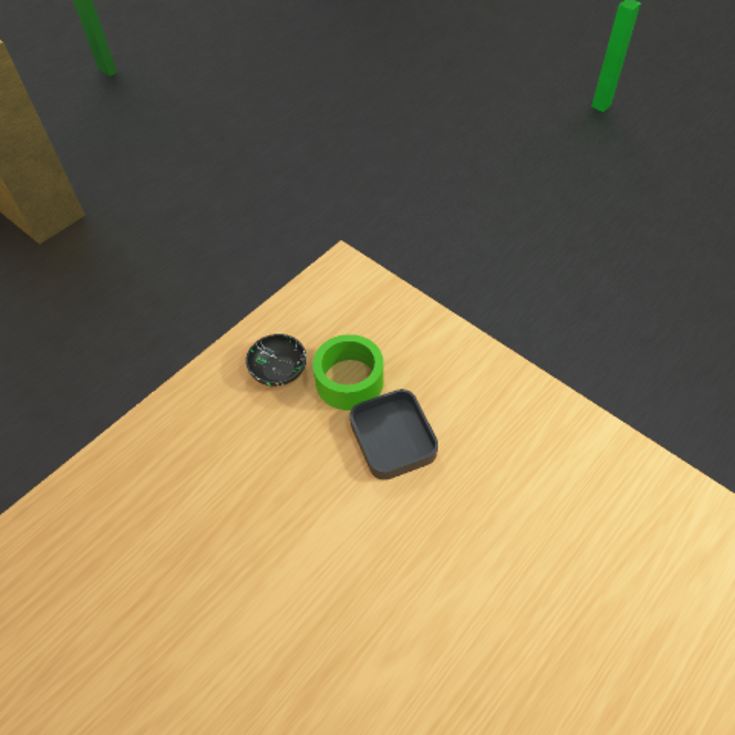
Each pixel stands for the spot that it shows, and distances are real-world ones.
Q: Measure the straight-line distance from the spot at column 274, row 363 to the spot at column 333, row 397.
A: 12.1 cm
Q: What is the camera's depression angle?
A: 56 deg
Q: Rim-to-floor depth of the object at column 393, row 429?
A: 2.0 cm
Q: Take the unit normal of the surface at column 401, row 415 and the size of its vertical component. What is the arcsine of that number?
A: 90 deg
